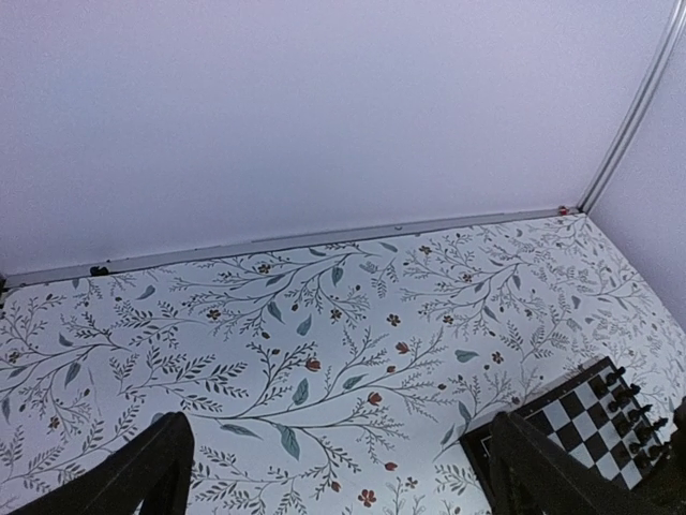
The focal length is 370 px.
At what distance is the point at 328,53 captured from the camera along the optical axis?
358 millimetres

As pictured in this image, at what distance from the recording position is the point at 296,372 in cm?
36.5

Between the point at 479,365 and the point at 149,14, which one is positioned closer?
the point at 149,14

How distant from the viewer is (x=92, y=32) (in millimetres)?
249

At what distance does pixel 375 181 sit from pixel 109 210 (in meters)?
0.363

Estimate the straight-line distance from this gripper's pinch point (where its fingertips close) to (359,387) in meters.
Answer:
0.285

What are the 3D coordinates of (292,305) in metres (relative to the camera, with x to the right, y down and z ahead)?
(-0.056, 0.062, 0.426)

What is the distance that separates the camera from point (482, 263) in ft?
1.755

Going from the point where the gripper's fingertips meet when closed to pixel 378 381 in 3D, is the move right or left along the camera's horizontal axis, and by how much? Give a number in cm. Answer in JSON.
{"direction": "right", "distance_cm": 4.1}

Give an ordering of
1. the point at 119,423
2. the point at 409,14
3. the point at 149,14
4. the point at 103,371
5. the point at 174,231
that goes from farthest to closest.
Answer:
the point at 174,231 → the point at 409,14 → the point at 103,371 → the point at 119,423 → the point at 149,14

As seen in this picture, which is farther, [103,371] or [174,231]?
[174,231]

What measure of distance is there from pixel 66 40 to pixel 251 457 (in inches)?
17.07

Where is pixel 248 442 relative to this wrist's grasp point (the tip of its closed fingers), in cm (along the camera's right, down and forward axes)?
(-8.6, 12.6, 21.0)

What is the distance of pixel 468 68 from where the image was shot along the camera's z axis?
0.425 m

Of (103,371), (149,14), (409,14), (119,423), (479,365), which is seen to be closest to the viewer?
(149,14)

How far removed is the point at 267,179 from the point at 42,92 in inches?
11.52

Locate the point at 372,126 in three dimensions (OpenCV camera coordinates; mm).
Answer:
(42, -161, 447)

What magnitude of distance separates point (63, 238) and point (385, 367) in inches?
17.23

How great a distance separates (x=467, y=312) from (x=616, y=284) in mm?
373

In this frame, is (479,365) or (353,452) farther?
(479,365)

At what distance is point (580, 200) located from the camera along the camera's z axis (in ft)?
2.518

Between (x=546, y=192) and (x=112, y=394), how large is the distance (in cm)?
81.9

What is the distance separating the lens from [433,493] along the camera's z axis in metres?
0.291

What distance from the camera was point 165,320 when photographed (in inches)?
14.95

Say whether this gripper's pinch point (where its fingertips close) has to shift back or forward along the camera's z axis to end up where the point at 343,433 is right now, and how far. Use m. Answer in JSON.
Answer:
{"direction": "forward", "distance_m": 0.232}

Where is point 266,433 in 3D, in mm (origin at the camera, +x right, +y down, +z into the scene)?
(-70, 172, 313)

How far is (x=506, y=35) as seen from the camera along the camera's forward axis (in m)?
0.401
